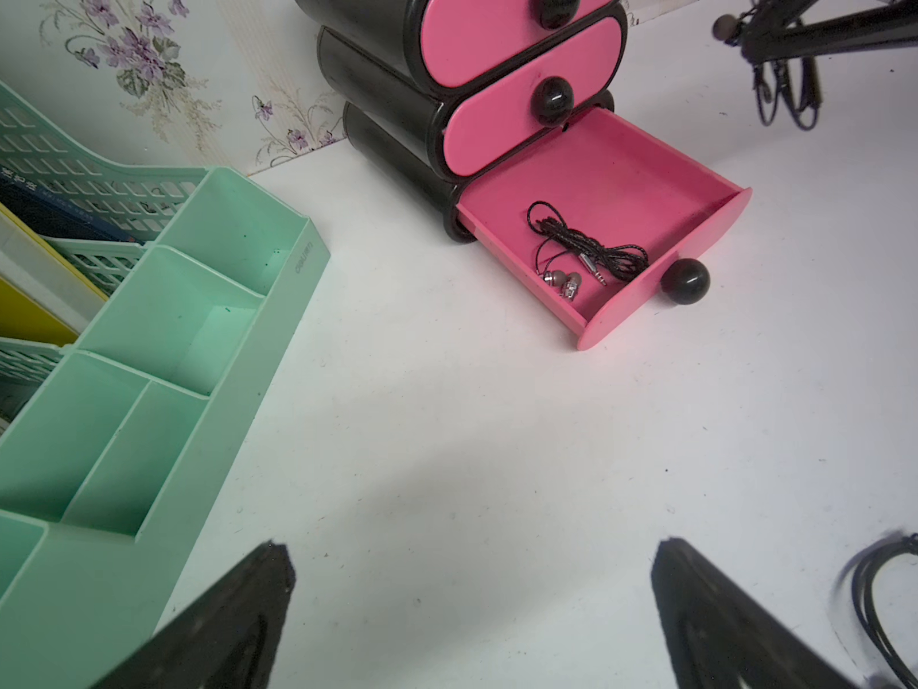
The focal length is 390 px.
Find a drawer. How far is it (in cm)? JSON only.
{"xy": [462, 132], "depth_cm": 26.5}
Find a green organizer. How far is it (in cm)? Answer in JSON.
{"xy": [64, 534], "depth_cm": 17.8}
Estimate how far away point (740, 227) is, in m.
0.321
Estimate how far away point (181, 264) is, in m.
0.273
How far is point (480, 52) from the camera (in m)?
0.239
